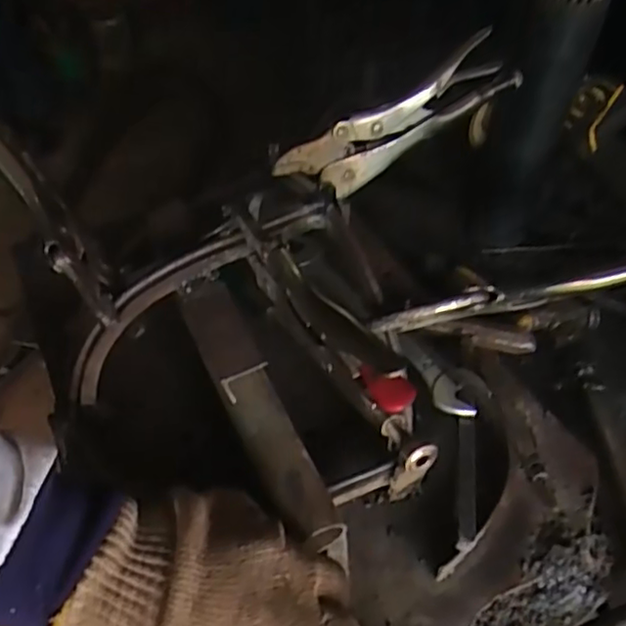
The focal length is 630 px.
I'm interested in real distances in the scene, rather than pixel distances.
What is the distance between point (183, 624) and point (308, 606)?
55 mm

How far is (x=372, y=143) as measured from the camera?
0.41 meters

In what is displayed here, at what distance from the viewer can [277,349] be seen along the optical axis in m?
0.47

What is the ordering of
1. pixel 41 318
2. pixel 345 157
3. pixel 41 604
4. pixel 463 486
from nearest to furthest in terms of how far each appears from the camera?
pixel 41 604 → pixel 463 486 → pixel 345 157 → pixel 41 318

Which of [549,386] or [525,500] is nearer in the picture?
[525,500]

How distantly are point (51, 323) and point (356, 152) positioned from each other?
0.24 metres

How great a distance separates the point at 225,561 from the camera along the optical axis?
0.938ft

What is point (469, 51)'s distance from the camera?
1.316 feet

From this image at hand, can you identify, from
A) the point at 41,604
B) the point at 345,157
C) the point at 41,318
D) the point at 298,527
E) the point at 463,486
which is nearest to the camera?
the point at 41,604

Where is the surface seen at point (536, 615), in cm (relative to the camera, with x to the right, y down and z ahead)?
(12.9, 17.5, 36.6)

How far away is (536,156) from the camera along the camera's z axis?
0.47 metres

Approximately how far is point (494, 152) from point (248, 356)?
290 millimetres

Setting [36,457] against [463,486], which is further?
[463,486]

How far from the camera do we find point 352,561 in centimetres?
36.2

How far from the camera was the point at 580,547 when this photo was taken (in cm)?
37.1

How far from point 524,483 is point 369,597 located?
0.12 metres

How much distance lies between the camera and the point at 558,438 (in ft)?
1.38

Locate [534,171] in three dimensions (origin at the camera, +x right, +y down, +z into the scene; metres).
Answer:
(0.168, -0.107, 0.480)

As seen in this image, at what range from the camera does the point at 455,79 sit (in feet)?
1.35

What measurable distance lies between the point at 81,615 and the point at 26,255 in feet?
1.01

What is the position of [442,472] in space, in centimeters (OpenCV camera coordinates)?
(8.1, 10.0, 39.5)

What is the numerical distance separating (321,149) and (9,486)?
25.9cm
